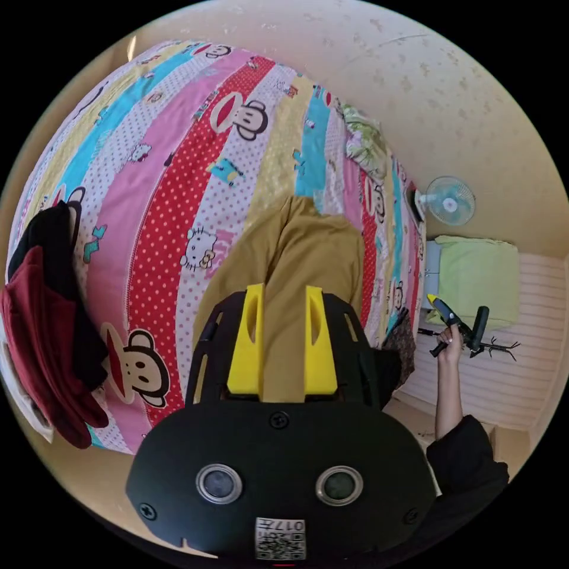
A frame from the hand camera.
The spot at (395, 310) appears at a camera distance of 65.5 cm.
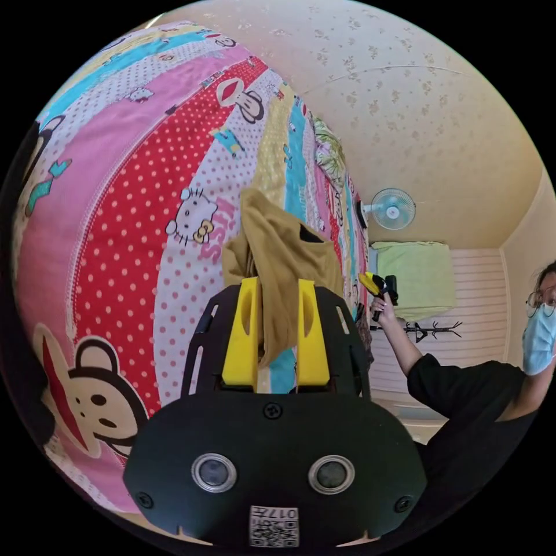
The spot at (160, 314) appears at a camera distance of 14.4 cm.
